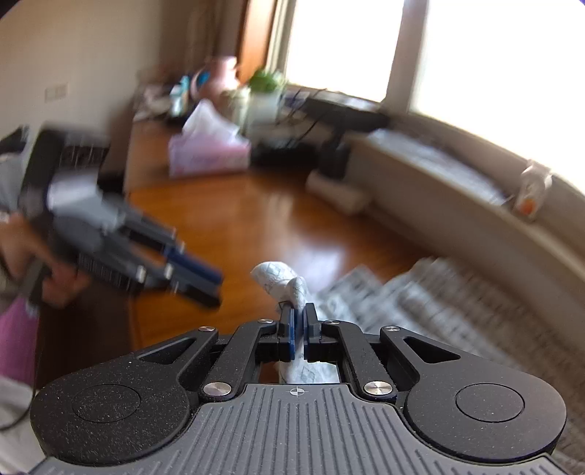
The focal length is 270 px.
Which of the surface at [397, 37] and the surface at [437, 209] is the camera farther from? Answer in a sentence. The surface at [397, 37], it's more distant.
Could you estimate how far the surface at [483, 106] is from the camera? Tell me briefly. 0.374 m from the camera.
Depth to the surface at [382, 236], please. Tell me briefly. Approximately 0.401 m.
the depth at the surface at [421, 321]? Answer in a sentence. It's roughly 0.246 m from the lens.
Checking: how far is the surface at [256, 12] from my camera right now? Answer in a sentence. The depth is 0.809 m.
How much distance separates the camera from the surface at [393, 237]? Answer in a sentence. The camera is 0.405 m from the surface at [393, 237].
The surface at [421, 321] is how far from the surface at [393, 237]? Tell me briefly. About 0.183 m.
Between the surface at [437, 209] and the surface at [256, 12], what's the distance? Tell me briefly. Close to 1.067 m.
